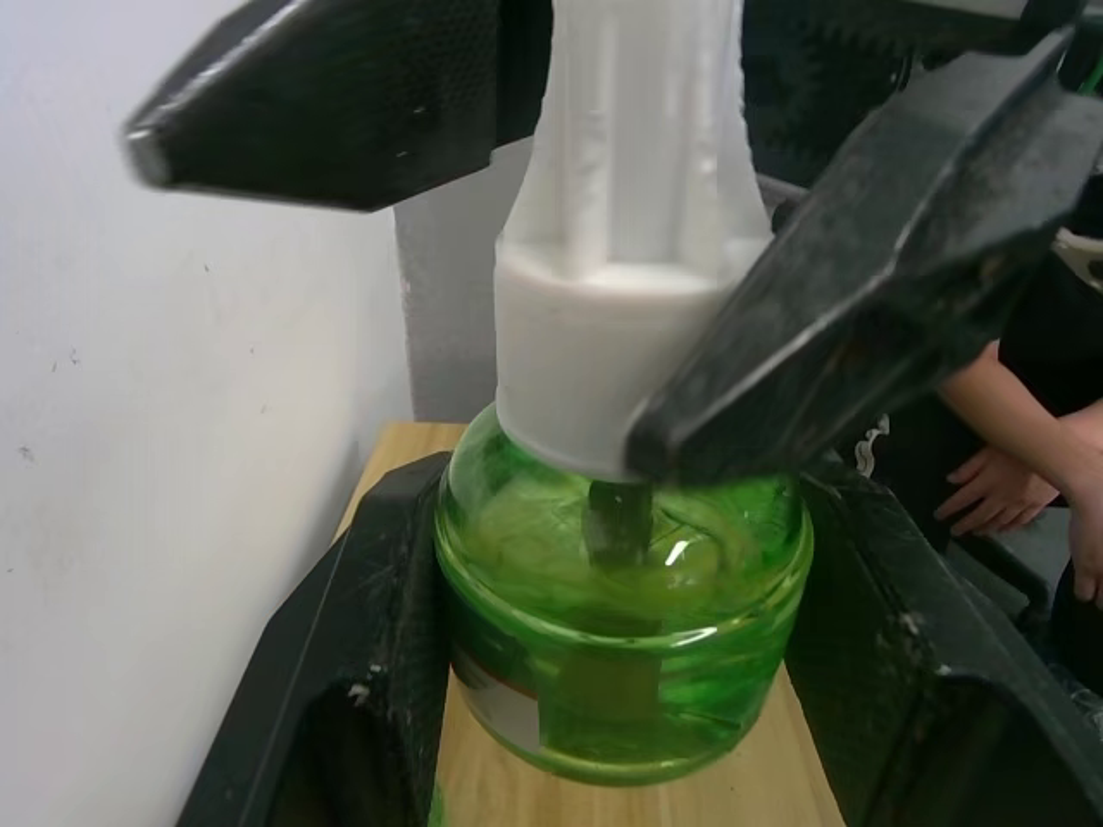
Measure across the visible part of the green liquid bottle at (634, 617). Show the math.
Physical span: about 3.6 cm
Endpoints: (444, 571), (784, 654)
Span in the image = sqrt((784 - 444)^2 + (654 - 571)^2) = 350 px
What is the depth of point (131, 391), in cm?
30.2
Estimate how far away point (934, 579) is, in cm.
6.2
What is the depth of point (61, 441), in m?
0.26
